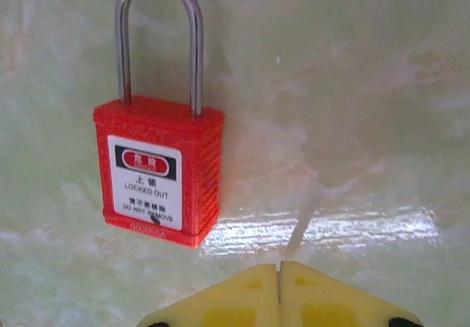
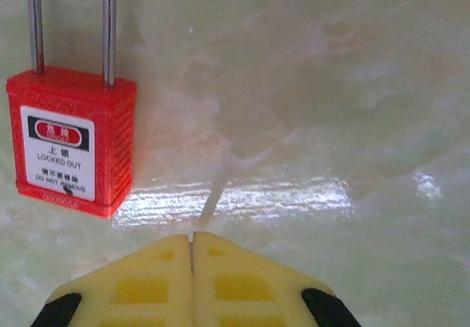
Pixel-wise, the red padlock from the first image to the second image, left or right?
left
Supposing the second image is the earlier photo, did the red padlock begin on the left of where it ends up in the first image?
yes
